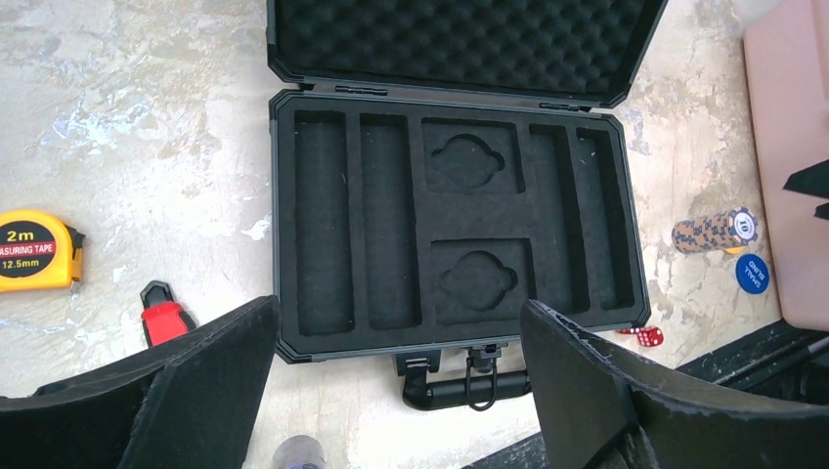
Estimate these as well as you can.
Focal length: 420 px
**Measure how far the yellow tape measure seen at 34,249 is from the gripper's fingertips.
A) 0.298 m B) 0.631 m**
A

